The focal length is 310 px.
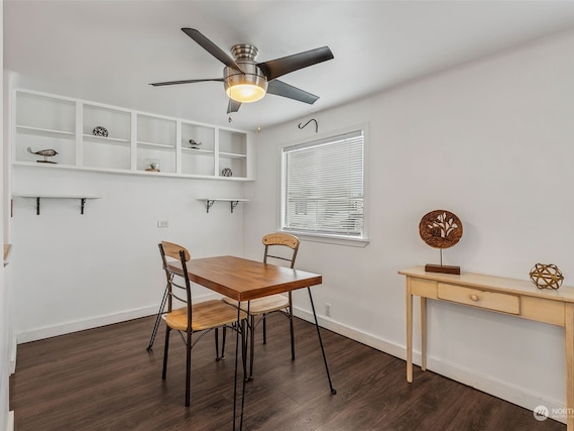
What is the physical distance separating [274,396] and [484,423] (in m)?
1.35

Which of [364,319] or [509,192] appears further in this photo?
[364,319]

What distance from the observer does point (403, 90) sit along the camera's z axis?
2.78 metres

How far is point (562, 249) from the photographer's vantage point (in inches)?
77.7

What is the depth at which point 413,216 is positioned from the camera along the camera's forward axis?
2721mm

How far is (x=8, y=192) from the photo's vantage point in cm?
266

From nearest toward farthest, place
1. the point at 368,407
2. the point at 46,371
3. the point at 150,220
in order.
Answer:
the point at 368,407 → the point at 46,371 → the point at 150,220

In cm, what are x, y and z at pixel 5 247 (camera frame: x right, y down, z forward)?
(-215, 25, 236)

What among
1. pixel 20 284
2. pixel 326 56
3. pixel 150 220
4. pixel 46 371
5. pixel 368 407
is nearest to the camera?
pixel 326 56

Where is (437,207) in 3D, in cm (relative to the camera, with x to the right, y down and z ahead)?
(123, -7, 255)

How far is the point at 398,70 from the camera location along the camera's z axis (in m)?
2.47

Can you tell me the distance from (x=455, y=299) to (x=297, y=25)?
2.06 metres

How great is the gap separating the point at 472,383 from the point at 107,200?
3.89m

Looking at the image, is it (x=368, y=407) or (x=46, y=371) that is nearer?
(x=368, y=407)

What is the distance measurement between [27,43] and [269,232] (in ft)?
9.79

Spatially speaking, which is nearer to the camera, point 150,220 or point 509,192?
point 509,192

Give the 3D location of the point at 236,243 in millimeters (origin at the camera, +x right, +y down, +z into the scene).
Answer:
(-756, 422, 4644)

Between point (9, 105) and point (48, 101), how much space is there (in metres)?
0.48

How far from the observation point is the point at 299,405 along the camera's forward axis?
2127mm

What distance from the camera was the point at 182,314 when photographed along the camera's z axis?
7.71 ft

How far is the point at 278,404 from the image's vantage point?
7.00ft

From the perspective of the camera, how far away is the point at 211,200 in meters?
4.22

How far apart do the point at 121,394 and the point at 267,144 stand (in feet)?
10.5
